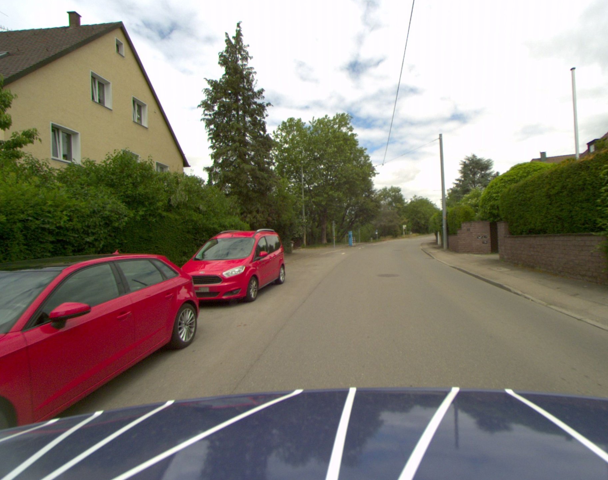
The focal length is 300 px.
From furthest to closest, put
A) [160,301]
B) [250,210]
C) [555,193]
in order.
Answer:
[250,210] → [555,193] → [160,301]

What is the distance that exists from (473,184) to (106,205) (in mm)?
55593

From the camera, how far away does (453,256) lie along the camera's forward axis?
1828 centimetres

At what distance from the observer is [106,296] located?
359 cm

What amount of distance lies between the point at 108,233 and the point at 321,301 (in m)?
5.23

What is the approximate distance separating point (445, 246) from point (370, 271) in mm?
11751

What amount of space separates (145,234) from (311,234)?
27979mm

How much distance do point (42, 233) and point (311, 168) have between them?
1224 inches

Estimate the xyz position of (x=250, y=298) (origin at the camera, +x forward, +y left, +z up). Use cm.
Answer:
(741, 116, -136)

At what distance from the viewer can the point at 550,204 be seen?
8292 millimetres

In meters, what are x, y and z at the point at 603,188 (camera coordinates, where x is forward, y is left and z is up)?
(6.09, -7.07, 1.21)

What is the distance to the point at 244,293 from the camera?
717 centimetres

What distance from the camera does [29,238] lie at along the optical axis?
21.1 ft

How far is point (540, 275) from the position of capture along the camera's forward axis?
8.75 meters

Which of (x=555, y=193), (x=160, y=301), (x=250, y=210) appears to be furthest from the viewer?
(x=250, y=210)

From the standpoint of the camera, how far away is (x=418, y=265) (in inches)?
617

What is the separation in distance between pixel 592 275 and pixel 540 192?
3.61 m

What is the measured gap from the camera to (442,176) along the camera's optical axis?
2213cm

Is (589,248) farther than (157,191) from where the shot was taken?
No

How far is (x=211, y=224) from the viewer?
12.2 m

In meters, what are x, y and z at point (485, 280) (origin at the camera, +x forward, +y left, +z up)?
(9.30, -6.11, -1.35)

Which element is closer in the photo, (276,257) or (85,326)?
(85,326)

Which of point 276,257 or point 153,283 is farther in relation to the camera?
point 276,257
